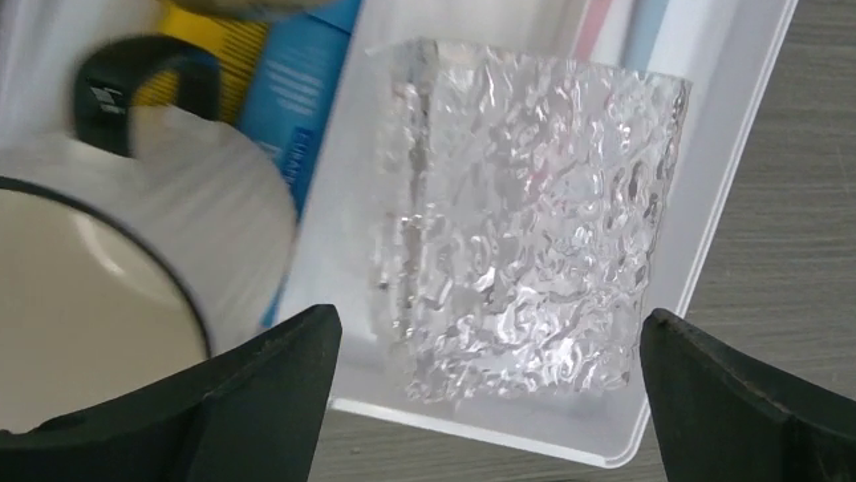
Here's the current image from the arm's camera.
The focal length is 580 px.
With 60 mm more along my pointing direction, would I still be short of the white compartmented organizer at pixel <74, 7>? (yes/no) Answer: Yes
What distance along the pointing axis separates the jaws from the white mug at pixel <117, 226>? Answer: Roughly 5 mm
By how much, and which way, is the white mug at pixel <117, 226> off to the side of the gripper? Answer: Left by 83 mm
Is the tool tip left of the white compartmented organizer at pixel <74, 7>? (yes/no) Answer: No
